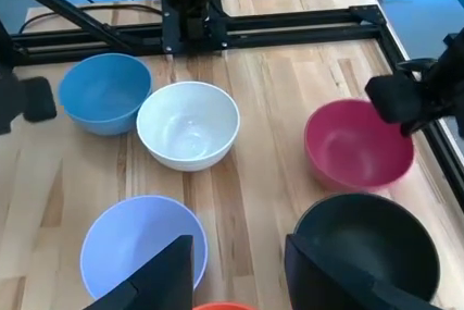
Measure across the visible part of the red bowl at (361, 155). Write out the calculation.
True size ≈ 14.8 cm
Edge pixels: (305, 145), (413, 145)
Apparent size = 413 − 305 = 108 px
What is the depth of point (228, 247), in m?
0.49
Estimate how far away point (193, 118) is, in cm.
57.2
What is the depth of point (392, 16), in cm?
219.6
